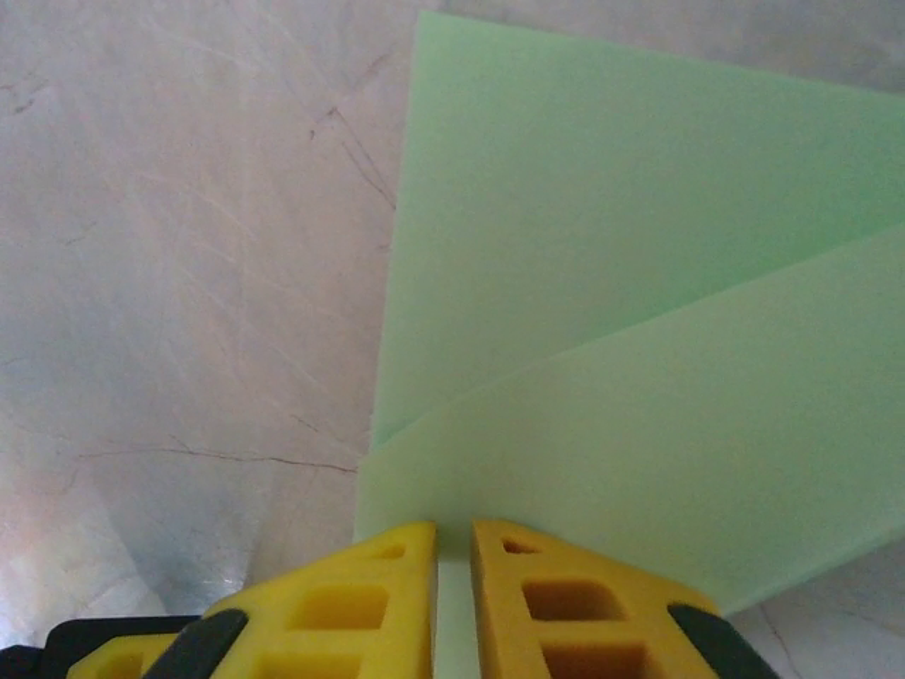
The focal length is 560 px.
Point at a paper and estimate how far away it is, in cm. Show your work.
Position in the image: (642, 364)
Endpoints: (624, 559), (690, 61)
Size in pixels = √((690 - 624)² + (559 - 61)²) = 502 px
Actual size ≈ 6.0 cm
Depth = focal length × actual size / size in pixels = 560 × 6.0 / 502 = 6.7 cm
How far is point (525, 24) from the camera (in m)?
0.059
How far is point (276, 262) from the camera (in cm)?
9.2
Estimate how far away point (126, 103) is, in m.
0.095
